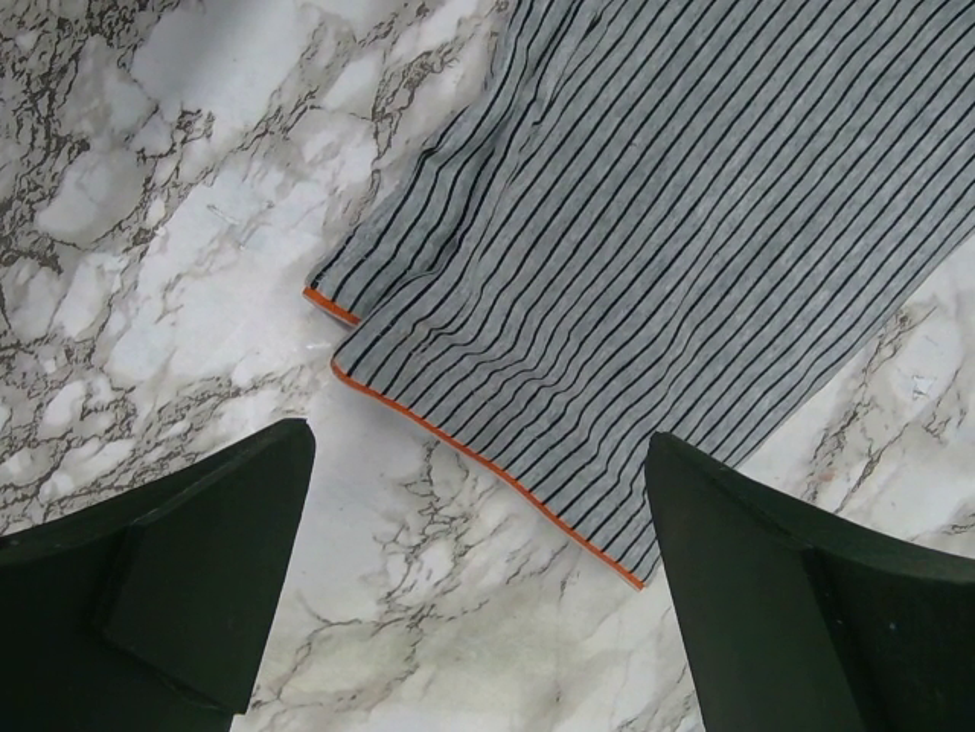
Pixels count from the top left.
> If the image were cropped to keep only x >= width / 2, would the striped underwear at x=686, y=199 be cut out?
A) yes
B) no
B
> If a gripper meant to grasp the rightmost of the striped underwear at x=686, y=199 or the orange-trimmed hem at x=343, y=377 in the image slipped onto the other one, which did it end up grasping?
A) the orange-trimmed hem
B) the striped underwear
A
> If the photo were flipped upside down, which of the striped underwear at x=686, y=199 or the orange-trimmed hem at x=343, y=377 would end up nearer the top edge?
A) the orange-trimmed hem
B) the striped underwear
A
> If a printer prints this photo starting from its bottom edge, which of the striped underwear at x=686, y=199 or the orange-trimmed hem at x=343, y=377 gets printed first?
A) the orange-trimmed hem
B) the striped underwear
A
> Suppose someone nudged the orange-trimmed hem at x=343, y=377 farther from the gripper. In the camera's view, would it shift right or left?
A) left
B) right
A
